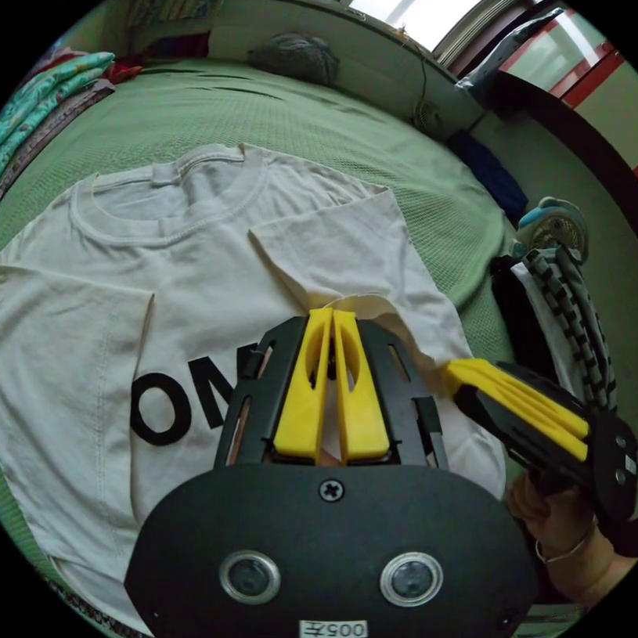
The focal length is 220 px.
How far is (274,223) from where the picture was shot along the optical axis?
0.209m

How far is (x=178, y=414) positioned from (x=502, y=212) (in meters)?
1.419

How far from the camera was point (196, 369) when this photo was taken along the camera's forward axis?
139 millimetres

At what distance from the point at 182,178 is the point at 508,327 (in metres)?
0.588

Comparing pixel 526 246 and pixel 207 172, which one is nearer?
pixel 207 172

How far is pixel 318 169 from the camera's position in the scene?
28.6cm

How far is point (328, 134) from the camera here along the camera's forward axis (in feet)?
1.264

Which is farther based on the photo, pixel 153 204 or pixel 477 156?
pixel 477 156

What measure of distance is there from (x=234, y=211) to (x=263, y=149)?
0.469ft

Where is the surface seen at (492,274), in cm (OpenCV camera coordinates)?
(36.5, -9.9, 37.1)

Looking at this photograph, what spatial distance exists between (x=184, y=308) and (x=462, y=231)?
0.543 m

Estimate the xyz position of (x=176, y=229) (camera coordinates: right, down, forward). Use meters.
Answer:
(-0.129, -0.080, 0.165)

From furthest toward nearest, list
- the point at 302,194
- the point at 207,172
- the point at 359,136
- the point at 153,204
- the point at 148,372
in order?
the point at 359,136
the point at 302,194
the point at 207,172
the point at 153,204
the point at 148,372

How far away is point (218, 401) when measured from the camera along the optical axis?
0.137 m

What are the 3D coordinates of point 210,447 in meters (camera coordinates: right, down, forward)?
(-0.075, 0.086, 0.124)

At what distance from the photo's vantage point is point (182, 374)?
134mm

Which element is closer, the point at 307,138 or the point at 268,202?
the point at 268,202

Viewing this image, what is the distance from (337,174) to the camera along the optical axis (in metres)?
0.297

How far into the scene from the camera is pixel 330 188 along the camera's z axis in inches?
10.87

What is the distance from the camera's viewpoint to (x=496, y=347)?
307 mm

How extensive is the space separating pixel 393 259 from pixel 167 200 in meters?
0.267

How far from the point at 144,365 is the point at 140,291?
0.055 m

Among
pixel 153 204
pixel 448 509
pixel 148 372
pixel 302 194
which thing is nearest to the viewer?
pixel 448 509
